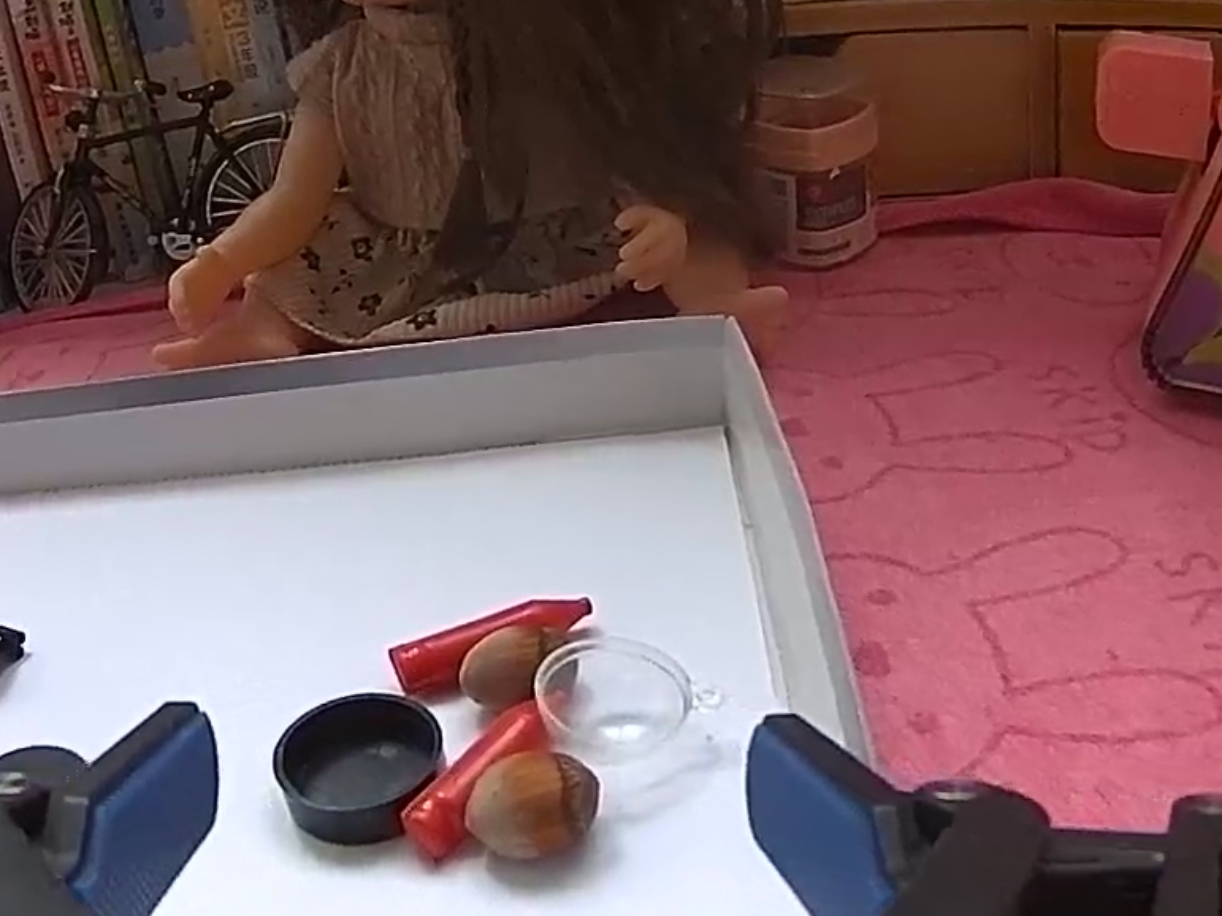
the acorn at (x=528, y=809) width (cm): 2.3
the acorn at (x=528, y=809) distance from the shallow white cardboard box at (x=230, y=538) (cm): 14.7
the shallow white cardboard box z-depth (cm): 31.9
